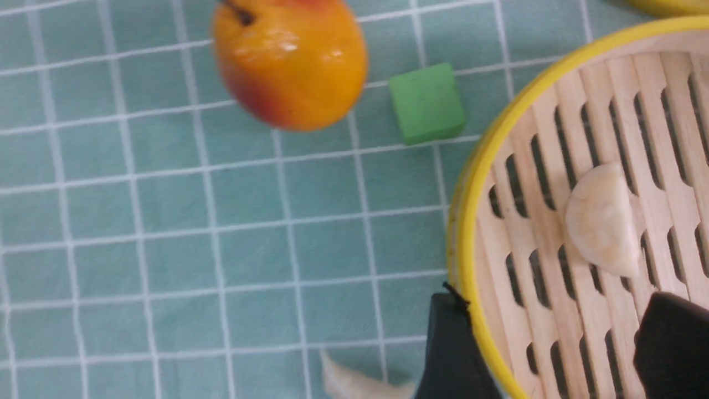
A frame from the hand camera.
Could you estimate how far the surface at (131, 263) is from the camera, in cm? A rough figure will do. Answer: ~32 centimetres
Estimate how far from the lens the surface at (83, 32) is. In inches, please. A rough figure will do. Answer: ~13 inches
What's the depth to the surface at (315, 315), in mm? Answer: ~305 millimetres
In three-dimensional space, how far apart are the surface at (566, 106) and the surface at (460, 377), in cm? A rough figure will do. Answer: ~21 centimetres
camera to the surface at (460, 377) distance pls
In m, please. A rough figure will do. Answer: ~0.08 metres
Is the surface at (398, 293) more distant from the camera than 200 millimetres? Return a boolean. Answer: true
